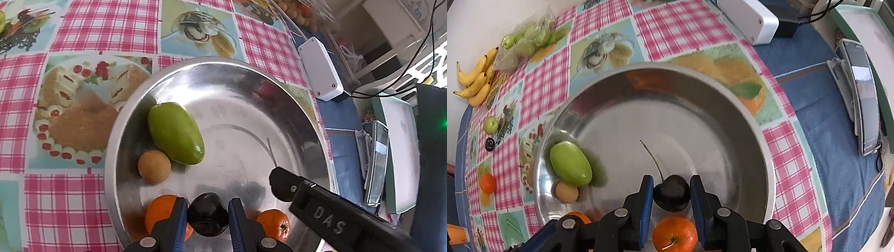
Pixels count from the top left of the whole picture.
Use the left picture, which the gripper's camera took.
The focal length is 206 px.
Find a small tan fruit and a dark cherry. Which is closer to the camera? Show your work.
Small tan fruit: pixel (154, 167), depth ~ 15.0 cm
Dark cherry: pixel (207, 214), depth ~ 11.8 cm
Comparison: 11.8 < 15.0
Answer: dark cherry
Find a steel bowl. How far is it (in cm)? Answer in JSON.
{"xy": [269, 101], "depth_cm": 22.9}
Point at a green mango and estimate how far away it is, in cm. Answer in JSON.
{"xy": [175, 133], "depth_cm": 15.3}
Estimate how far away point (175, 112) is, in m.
0.154
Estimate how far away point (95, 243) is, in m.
0.131
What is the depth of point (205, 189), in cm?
18.3
